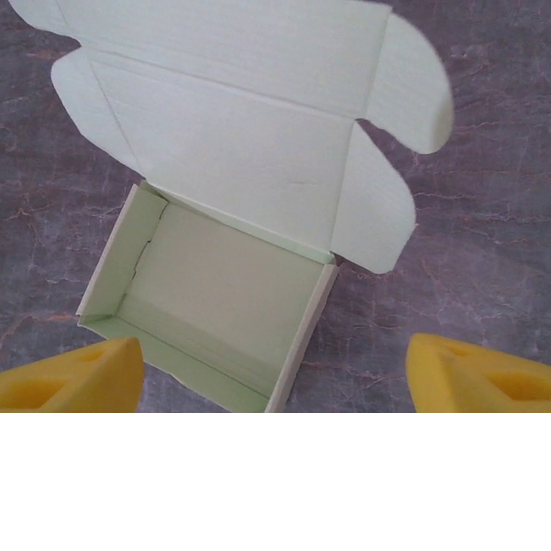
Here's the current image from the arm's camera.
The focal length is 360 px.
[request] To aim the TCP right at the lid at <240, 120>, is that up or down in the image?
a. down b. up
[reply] b. up
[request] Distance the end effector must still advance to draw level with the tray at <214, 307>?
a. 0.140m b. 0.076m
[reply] a. 0.140m
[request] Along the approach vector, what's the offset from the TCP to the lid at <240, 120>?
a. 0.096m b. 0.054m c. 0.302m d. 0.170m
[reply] a. 0.096m
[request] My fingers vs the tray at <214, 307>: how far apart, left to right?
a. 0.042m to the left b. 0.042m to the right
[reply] a. 0.042m to the left
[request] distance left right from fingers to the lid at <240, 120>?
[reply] 0.014m to the left
